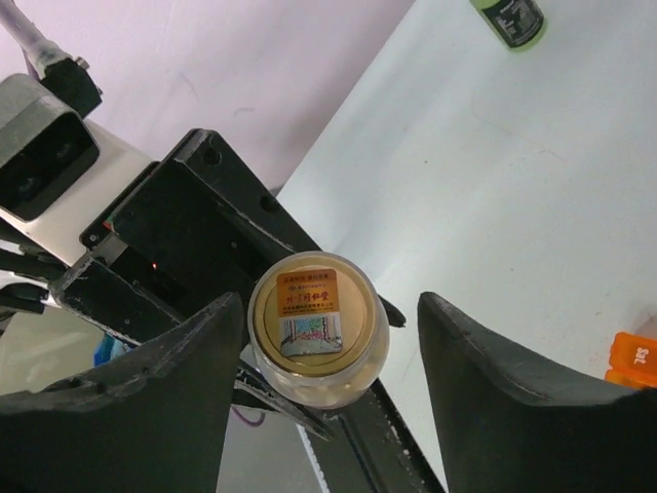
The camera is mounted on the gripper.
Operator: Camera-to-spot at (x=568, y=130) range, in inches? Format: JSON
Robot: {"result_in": 17.4}
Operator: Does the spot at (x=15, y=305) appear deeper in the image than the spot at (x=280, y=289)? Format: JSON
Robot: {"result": true}
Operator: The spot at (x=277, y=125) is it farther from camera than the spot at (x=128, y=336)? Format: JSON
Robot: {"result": true}
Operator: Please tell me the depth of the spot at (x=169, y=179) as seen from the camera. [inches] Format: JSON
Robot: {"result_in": 7.6}
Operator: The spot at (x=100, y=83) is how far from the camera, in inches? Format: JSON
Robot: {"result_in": 25.0}
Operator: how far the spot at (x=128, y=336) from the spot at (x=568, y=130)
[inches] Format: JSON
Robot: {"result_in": 17.5}
